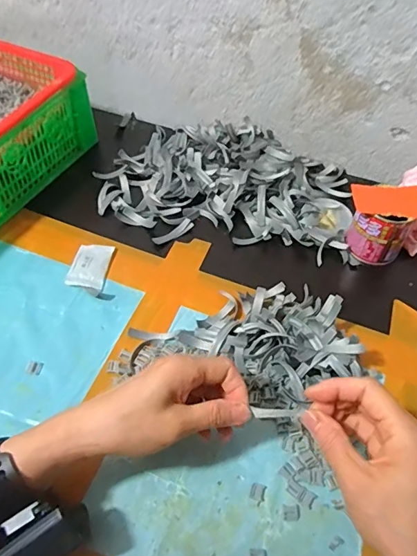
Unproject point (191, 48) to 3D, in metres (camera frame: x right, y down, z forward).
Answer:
(-0.022, -0.306, 0.607)

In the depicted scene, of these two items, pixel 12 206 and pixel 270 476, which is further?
pixel 12 206

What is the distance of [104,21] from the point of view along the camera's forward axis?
0.629 m

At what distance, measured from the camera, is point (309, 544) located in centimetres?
33.6

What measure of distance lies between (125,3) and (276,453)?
0.581 metres

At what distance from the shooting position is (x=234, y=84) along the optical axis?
24.40 inches

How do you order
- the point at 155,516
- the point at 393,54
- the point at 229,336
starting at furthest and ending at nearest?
the point at 393,54
the point at 229,336
the point at 155,516

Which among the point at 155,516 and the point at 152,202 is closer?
the point at 155,516

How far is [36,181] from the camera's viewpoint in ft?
1.932

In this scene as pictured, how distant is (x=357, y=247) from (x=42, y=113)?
0.410 metres

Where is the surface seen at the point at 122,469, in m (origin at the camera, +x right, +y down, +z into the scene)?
(-0.072, 0.160, 0.367)

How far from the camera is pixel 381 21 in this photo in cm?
50.4

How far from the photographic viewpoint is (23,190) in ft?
1.876

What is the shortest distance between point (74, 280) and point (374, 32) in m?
0.439

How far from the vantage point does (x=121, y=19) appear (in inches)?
24.30

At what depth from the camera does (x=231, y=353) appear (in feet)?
1.410

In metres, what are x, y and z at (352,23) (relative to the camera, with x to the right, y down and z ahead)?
(0.165, -0.291, 0.515)

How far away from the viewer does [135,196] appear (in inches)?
23.30

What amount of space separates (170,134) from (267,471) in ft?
1.651

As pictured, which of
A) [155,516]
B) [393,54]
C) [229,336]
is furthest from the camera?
[393,54]

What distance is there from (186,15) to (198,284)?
349 millimetres

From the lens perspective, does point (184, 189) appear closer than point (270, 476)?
No

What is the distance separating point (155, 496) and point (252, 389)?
12.5cm
